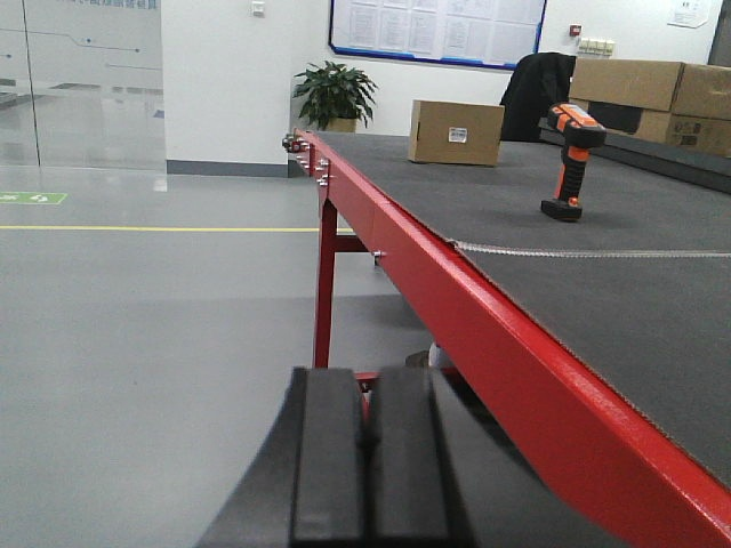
The distance separating the scanner gun at (568, 163) and point (715, 349) is roughly 0.475 metres.
The distance separating the package at (456, 134) and the table at (457, 297) is roughly 0.531 metres.
The distance separating point (354, 96) and point (499, 469) is roughly 4.534 metres.
